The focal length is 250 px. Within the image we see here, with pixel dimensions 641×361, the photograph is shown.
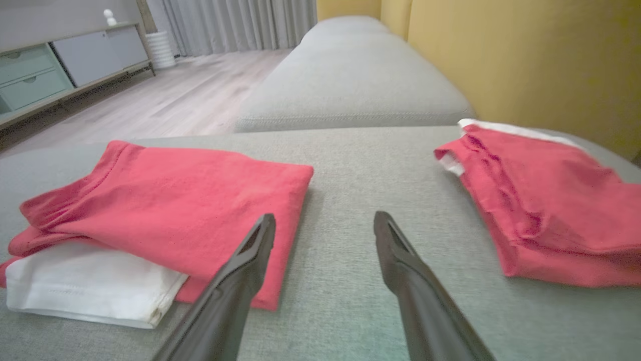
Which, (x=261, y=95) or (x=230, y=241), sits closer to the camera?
(x=230, y=241)

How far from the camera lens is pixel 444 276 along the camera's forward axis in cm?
16.8

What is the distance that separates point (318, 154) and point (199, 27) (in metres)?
4.033

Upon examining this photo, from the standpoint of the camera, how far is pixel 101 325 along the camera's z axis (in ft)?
0.514

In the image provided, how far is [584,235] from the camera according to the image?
15.0 centimetres

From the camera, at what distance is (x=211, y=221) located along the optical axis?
172mm

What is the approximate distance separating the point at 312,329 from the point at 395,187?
0.500 ft

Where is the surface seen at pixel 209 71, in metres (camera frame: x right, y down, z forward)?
(-1.159, -1.342, 2.537)

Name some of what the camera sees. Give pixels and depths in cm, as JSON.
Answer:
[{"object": "garment", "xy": [166, 200], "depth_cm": 18.5}]

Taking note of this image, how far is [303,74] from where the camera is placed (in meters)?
0.665

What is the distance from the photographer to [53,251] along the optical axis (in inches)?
7.99

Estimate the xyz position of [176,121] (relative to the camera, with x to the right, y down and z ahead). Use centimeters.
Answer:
(-88.7, -48.2, 149.3)

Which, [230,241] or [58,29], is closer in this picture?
[230,241]

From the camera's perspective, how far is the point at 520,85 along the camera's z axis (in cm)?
44.1

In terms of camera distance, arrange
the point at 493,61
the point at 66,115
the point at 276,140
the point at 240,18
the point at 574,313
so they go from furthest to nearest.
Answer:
1. the point at 240,18
2. the point at 66,115
3. the point at 493,61
4. the point at 276,140
5. the point at 574,313

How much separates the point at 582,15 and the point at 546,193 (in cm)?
39.7

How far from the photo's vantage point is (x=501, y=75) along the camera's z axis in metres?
0.475

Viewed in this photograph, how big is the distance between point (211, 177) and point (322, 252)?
0.360 ft
